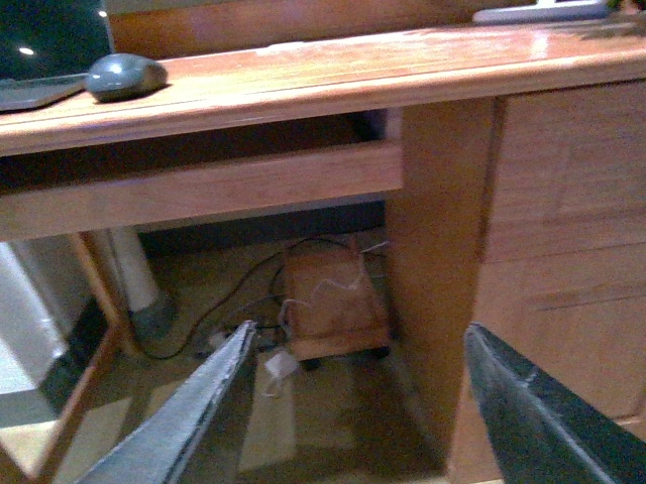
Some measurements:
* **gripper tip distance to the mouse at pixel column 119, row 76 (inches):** 15.7
